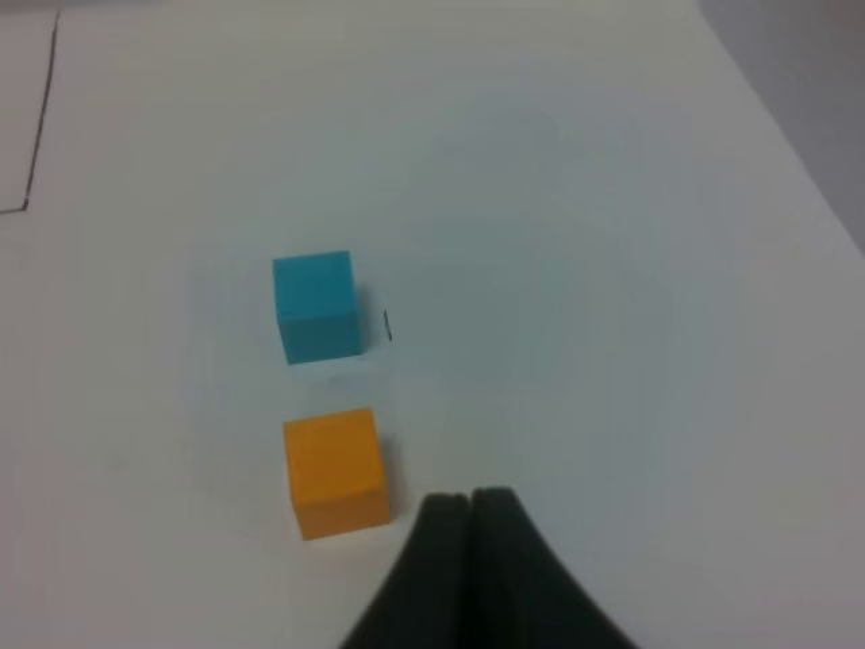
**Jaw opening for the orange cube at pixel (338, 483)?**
Looks like 4.0 cm.

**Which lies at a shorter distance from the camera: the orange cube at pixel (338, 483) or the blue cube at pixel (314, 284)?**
The orange cube is closer.

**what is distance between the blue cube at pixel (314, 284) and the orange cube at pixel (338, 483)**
Around 11.1 cm, point to point.

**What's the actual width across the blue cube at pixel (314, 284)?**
Roughly 3.9 cm.

